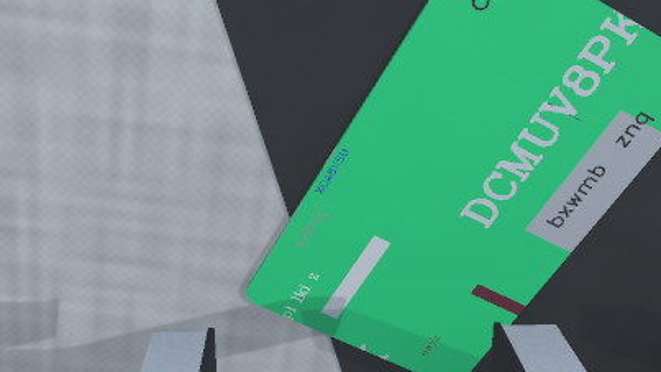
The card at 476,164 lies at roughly 5.9 in from the camera.
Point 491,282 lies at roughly 6.4 in from the camera.
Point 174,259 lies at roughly 6.2 in from the camera.
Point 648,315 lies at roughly 6.7 in from the camera.
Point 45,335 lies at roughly 6.5 in from the camera.
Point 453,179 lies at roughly 5.9 in from the camera.
